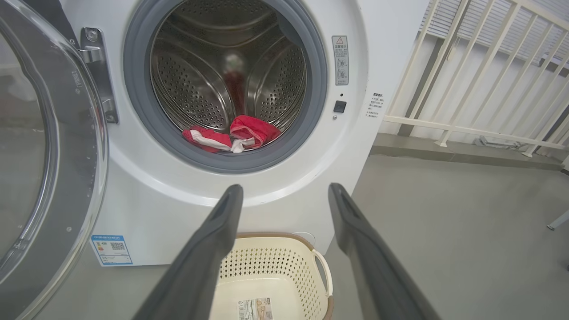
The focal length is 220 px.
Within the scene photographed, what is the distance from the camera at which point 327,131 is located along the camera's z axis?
44.7cm

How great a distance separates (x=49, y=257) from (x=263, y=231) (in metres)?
0.385

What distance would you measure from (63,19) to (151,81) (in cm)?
13.6

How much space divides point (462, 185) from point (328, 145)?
1339 millimetres

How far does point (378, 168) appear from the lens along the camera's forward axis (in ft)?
4.369

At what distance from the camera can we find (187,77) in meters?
0.668

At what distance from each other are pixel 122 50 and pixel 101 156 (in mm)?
188

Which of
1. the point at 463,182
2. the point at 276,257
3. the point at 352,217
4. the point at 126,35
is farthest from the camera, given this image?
the point at 463,182

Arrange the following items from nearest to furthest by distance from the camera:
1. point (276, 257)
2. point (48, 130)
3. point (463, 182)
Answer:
point (48, 130) → point (276, 257) → point (463, 182)

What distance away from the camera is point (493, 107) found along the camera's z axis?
63.57 inches

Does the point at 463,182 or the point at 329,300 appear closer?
the point at 329,300

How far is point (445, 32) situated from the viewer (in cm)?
130.0

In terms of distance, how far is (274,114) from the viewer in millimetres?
770

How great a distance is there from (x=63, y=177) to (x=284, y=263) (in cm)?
49.1

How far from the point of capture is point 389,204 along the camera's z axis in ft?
3.345

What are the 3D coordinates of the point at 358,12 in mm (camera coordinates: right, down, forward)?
(113, -249, 328)

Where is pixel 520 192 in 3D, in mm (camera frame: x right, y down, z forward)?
(1580, 135, 1383)

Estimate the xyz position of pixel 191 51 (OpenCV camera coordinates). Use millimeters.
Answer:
(-281, -358, 627)

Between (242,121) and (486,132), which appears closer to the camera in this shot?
(242,121)

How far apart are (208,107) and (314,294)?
642mm

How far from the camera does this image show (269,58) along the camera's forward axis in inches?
25.87

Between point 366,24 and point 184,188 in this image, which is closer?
point 366,24

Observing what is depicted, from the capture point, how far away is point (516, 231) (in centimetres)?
100.2
